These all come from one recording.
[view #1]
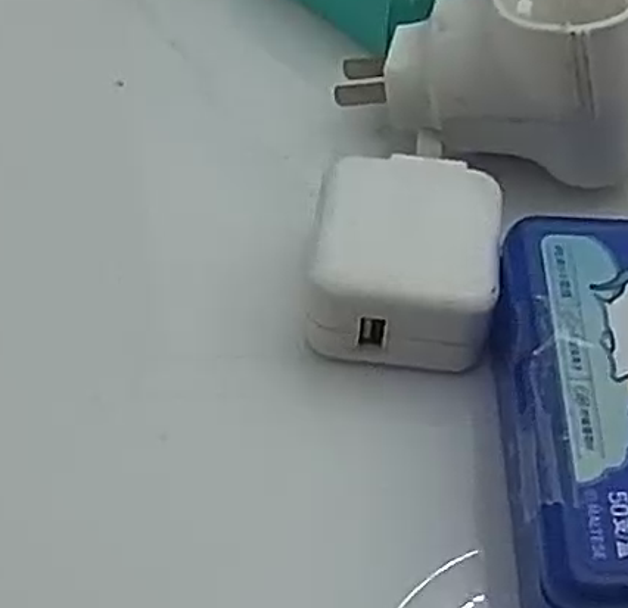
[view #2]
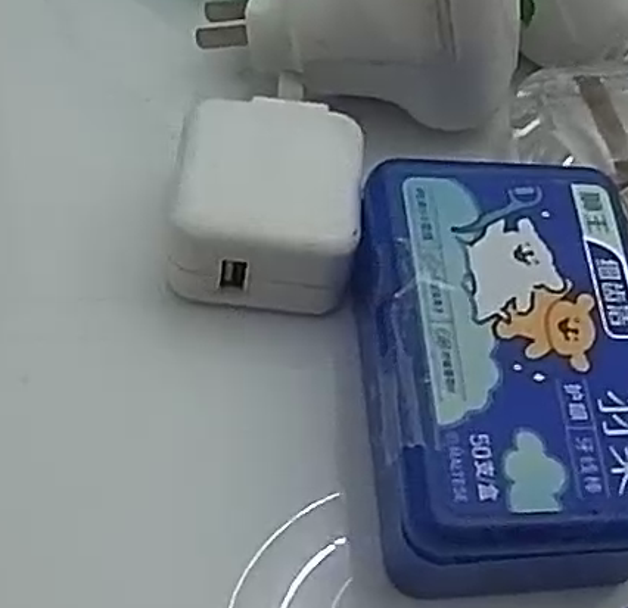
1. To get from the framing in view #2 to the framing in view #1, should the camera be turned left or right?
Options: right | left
left
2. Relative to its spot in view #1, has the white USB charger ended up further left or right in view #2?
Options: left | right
left
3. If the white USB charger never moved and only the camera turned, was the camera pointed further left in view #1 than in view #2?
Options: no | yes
yes
